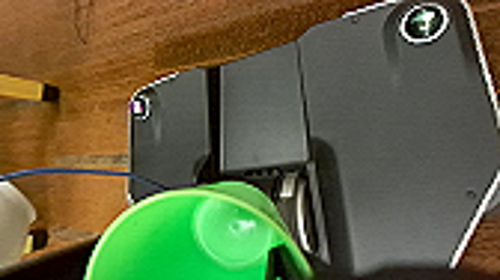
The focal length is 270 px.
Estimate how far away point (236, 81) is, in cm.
50.3
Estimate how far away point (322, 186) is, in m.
0.393
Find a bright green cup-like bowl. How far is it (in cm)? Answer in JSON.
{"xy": [200, 233], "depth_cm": 17.0}
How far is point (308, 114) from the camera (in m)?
0.421
